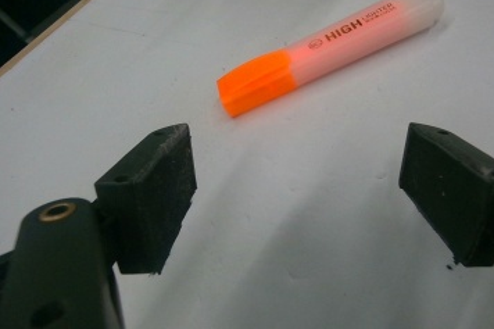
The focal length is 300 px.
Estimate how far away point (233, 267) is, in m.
0.121
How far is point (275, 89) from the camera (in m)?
0.157
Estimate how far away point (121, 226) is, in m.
0.072
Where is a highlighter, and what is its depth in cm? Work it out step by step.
Pixel: (271, 75)
Opposite edges: (322, 30), (339, 66)
Apparent span = √((339 - 322)² + (66 - 30)²) = 40 px
Actual span ≈ 2.2 cm
Depth = focal length × actual span / apparent span = 300 × 2.2 / 40 = 16.5 cm
